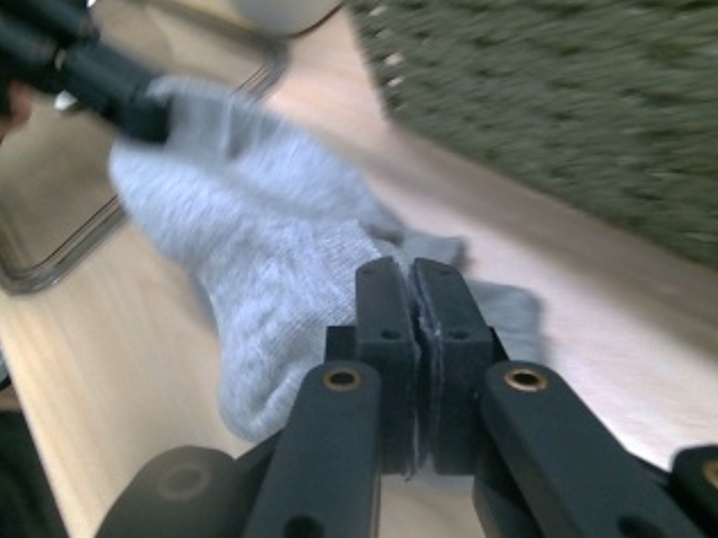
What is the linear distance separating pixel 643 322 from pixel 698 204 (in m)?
0.036

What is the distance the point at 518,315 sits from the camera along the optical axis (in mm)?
153

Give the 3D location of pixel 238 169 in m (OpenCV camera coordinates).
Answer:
(-0.045, -0.037, 0.183)

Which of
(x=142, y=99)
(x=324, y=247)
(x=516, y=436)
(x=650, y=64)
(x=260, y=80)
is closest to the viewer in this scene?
(x=516, y=436)

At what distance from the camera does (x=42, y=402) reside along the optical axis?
8.27 inches

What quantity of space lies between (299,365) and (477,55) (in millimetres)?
107

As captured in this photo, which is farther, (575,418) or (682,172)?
(682,172)

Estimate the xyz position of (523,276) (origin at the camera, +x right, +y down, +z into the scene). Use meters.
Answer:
(0.055, 0.003, 0.165)

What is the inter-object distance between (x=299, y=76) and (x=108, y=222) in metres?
0.128

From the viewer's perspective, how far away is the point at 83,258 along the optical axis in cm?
25.2

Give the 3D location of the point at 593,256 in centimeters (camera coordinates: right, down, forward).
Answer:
(7.6, -0.4, 16.0)

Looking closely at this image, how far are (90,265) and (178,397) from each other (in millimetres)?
103

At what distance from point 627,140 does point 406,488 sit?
0.375 feet

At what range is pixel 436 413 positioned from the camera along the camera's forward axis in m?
0.077

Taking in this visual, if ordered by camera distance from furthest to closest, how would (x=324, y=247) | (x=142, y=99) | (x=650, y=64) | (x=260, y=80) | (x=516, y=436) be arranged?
(x=260, y=80)
(x=142, y=99)
(x=324, y=247)
(x=650, y=64)
(x=516, y=436)

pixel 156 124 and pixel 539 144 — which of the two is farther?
pixel 156 124

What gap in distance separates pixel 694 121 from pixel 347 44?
0.654ft

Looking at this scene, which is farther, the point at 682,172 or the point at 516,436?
the point at 682,172

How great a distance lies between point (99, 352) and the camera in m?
0.214

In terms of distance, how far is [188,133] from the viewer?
0.188 metres

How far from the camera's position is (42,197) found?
0.295 meters

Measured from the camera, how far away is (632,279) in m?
0.151

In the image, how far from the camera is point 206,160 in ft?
0.612
